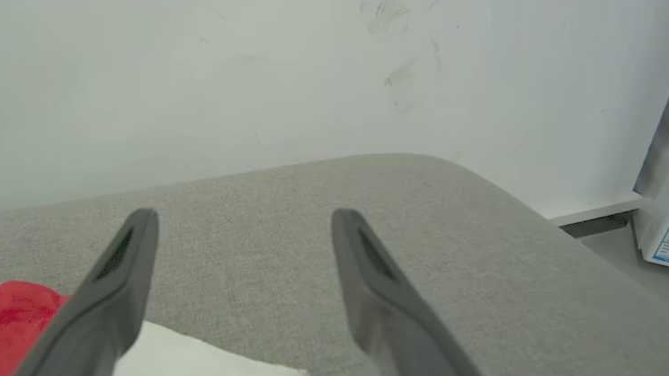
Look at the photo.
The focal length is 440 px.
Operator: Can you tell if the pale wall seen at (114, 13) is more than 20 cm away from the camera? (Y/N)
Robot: Y
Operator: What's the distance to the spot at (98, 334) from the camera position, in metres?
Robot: 0.070 m
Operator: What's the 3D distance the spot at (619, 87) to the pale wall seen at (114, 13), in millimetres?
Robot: 778 mm
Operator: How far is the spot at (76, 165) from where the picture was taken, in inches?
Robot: 19.8 in
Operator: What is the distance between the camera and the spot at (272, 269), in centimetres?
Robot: 28.6 cm
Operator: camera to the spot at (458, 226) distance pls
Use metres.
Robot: 0.354 m
